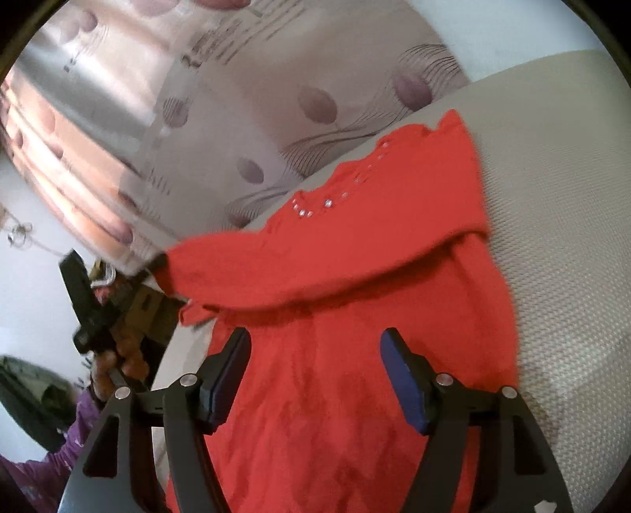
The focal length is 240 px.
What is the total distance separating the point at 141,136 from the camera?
0.41 metres

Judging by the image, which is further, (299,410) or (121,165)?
(121,165)

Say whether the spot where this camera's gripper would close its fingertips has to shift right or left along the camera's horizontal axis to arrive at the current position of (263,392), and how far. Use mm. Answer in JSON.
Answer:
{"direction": "left", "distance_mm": 46}

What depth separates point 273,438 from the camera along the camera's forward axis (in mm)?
148

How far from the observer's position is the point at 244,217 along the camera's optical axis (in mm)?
618

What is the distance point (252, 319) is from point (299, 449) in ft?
0.57

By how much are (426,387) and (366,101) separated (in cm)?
39.6

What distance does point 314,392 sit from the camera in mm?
152

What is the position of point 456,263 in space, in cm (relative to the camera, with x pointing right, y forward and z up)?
(8.5, 12.7, 0.2)

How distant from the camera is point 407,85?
27.6 centimetres

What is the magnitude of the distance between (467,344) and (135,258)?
4.234ft

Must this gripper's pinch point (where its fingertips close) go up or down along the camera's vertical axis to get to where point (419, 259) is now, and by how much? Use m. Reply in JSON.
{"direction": "up", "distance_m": 0.042}

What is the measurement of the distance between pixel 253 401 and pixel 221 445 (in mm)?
67

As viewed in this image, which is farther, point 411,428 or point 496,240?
point 496,240

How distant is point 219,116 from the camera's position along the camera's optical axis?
15.41 inches

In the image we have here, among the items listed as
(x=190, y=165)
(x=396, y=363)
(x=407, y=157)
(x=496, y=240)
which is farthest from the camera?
(x=190, y=165)

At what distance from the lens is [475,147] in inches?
6.61

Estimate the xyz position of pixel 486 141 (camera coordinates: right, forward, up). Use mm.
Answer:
(161, 161, 118)

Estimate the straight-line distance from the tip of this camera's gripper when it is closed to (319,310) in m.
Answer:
0.07

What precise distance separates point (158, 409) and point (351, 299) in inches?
5.80

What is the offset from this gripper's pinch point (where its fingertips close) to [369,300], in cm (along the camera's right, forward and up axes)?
(3.8, 3.7, 1.3)

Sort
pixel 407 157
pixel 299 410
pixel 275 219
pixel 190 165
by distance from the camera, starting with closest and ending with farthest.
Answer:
pixel 299 410 → pixel 407 157 → pixel 275 219 → pixel 190 165

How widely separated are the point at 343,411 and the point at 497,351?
0.09 m

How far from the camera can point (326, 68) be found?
10.81 inches

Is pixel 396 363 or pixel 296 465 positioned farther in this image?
pixel 296 465

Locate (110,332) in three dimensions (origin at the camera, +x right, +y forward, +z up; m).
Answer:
(-0.253, 0.214, -0.080)

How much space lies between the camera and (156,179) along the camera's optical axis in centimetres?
50.8
